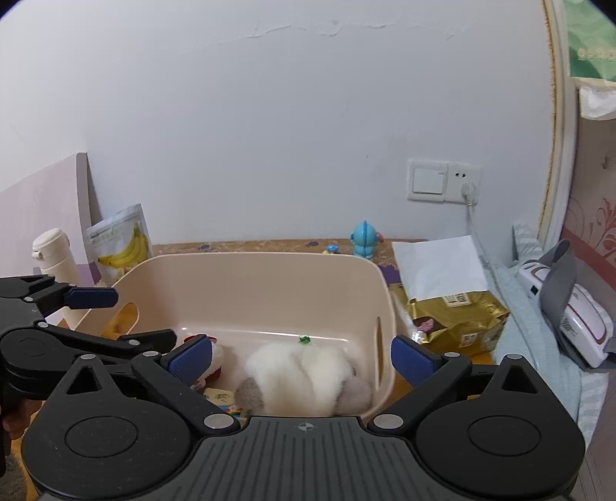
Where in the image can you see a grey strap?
(556,290)

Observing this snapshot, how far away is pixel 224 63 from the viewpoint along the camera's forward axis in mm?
447

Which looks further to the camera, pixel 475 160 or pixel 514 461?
pixel 475 160

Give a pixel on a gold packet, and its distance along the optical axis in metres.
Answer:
(458, 320), 0.281 metres

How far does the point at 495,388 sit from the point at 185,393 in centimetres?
8.5

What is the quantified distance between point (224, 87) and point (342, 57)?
0.241 m

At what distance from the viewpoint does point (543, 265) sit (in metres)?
0.429

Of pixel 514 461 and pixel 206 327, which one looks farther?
pixel 206 327

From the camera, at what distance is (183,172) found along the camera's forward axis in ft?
1.881

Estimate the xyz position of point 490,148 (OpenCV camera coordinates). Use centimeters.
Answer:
(40.1, -26.7, 48.9)

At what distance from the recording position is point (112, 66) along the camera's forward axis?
430 mm

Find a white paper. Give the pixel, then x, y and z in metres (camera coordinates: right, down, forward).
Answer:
[439,266], at (0.169, -0.006, 0.336)

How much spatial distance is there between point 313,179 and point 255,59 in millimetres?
282

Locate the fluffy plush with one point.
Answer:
[304,378]

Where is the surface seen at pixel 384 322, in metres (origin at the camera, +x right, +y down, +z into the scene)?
(0.067, 0.044, 0.239)

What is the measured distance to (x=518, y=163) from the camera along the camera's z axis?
0.493 m

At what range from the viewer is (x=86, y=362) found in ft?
0.229

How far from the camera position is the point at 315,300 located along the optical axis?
0.339 metres

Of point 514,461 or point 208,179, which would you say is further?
point 208,179

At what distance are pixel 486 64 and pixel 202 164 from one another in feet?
2.152

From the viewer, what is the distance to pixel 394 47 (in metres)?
0.409
